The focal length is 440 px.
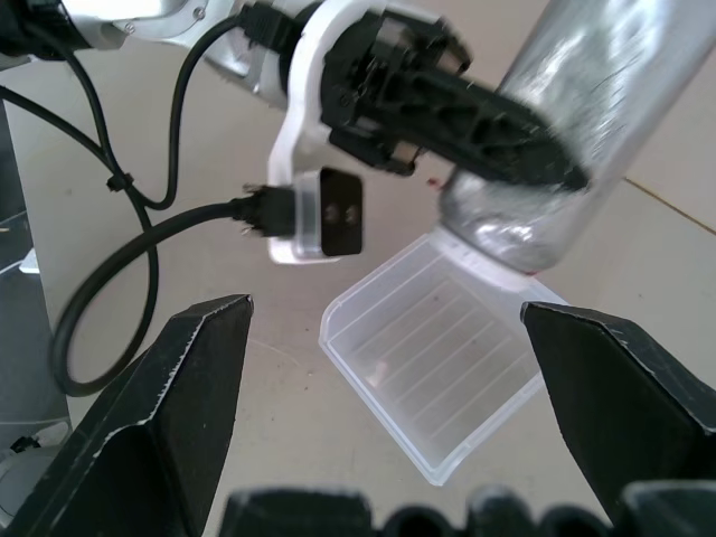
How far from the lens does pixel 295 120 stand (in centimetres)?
17.3

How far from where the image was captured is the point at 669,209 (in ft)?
0.929

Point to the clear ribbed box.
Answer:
[432,364]

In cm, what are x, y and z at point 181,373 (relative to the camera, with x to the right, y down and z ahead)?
(-2.5, 1.5, 6.5)

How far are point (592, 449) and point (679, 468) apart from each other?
0.018 m

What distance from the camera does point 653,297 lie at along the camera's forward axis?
0.252 meters

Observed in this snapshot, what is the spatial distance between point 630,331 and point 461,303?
0.198 m

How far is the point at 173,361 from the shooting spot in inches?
2.59

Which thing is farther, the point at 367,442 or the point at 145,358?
the point at 367,442

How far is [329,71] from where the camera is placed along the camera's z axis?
0.528 ft

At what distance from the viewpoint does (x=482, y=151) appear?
5.51 inches

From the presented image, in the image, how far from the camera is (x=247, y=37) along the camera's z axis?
17.5cm

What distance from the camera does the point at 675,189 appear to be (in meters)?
0.291

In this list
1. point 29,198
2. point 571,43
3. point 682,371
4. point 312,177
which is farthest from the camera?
point 29,198

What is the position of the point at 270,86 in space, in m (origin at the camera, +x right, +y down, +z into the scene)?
(-0.035, -0.079, 0.189)

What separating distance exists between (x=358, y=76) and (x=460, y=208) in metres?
0.059

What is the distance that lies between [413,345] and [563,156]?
0.498ft

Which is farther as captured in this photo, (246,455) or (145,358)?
(246,455)
